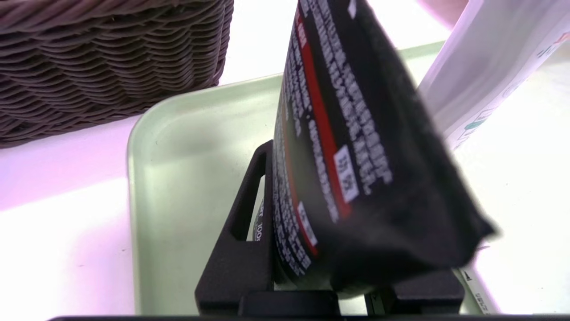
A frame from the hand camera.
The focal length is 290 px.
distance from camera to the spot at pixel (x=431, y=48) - 0.228 m
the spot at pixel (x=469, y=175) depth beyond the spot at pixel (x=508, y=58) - 0.063 m
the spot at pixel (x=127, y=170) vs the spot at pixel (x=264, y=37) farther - the spot at pixel (x=264, y=37)
